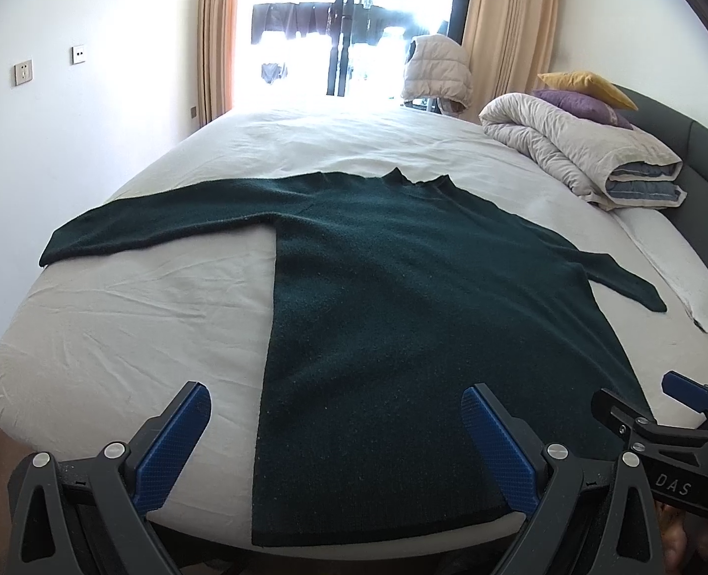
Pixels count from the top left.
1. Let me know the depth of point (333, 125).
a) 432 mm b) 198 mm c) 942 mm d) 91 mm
c)
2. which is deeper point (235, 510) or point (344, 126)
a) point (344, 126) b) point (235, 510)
a)
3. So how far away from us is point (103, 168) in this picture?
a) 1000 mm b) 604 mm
a)
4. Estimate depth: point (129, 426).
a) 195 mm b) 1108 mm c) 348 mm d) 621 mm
a)
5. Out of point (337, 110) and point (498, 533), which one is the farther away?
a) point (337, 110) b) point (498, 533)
a)
